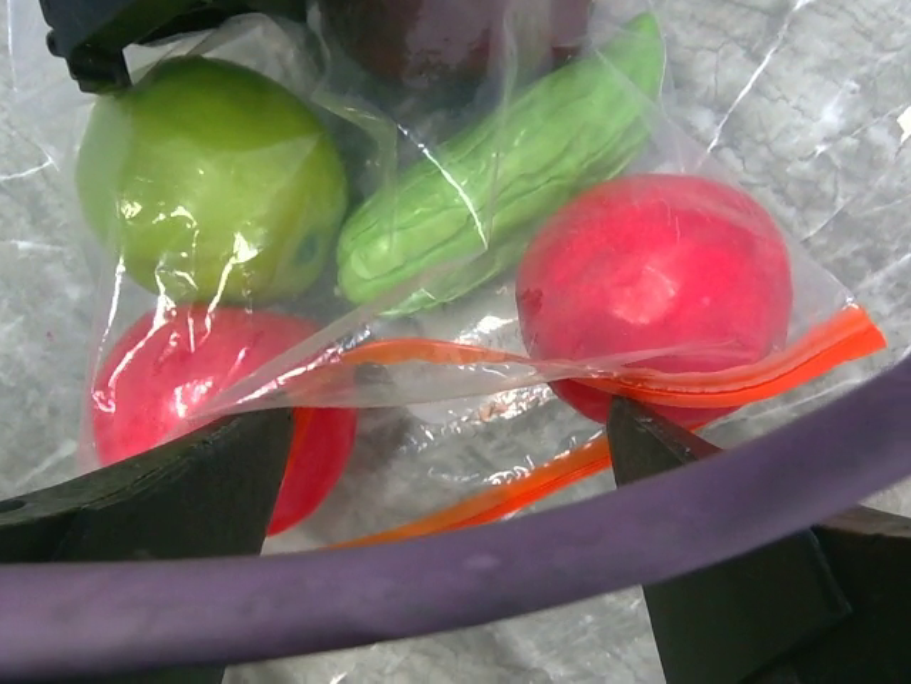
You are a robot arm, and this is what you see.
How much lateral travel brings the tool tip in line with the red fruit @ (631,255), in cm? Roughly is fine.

5 centimetres right

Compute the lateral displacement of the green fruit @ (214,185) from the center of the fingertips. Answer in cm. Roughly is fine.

7 centimetres left

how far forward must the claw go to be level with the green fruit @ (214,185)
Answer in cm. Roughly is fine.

about 5 centimetres

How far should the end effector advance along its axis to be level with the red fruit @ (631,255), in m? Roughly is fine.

about 0.03 metres

